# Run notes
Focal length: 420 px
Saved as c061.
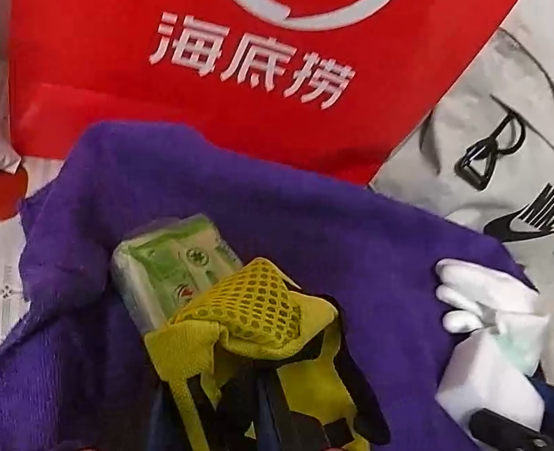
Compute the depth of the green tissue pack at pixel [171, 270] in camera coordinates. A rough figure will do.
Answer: 17 centimetres
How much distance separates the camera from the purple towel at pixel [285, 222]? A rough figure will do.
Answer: 25 centimetres
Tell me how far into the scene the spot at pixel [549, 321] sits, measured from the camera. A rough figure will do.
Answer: 26 centimetres
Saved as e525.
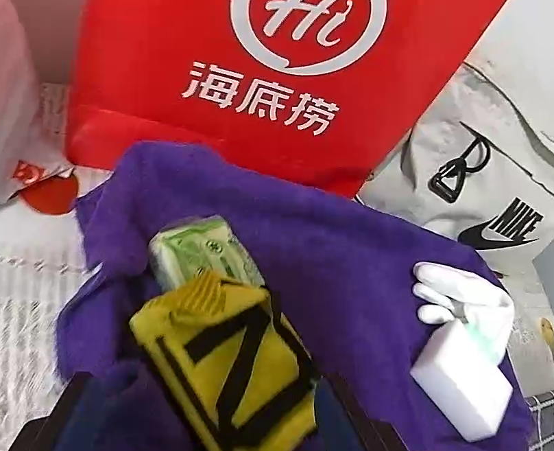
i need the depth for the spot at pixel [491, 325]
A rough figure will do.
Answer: 31 centimetres
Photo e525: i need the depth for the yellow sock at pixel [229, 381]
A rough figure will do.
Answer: 19 centimetres
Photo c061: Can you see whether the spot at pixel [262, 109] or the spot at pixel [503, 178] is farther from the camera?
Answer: the spot at pixel [503, 178]
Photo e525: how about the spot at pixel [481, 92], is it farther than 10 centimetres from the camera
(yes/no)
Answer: yes
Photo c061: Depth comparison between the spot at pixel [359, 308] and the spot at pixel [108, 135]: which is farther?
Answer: the spot at pixel [359, 308]
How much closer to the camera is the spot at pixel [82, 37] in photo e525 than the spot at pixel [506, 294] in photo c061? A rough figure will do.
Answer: 7 centimetres
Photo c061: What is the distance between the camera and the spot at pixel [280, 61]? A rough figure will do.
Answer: 19 centimetres
